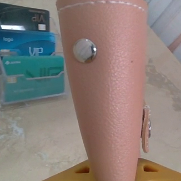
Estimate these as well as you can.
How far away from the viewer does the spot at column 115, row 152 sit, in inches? 2.4 inches or so.
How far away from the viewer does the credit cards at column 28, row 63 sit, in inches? 11.7 inches or so.
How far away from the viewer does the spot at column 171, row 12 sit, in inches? 29.4 inches or so.
